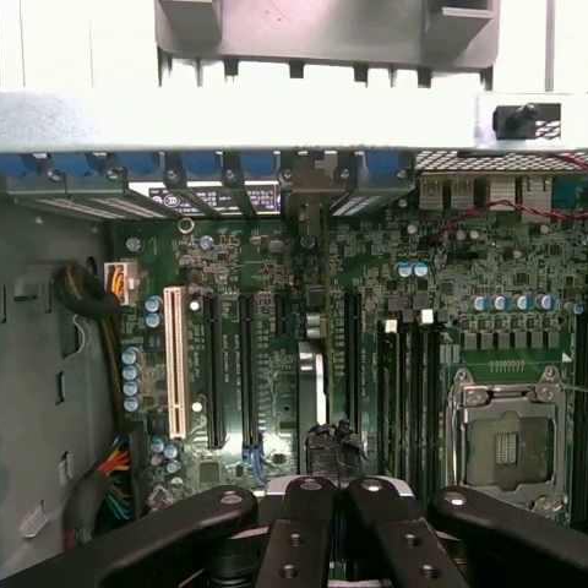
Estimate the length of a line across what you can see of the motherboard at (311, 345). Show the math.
True span ≈ 27.5 cm
Opposite edges: (122, 343), (577, 348)
Span in the image = sqrt((577 - 122)^2 + (348 - 343)^2) = 455 px
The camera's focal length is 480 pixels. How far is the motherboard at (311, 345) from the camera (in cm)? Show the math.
Distance = focal length * true span / span in the image = 480 * 27.5 / 455 = 29.0 cm
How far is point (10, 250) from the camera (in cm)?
18.2
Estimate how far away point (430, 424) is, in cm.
29.2
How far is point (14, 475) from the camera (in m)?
0.182
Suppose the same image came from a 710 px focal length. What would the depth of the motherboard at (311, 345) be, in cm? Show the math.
Distance = focal length * true span / span in the image = 710 * 27.5 / 455 = 42.9 cm
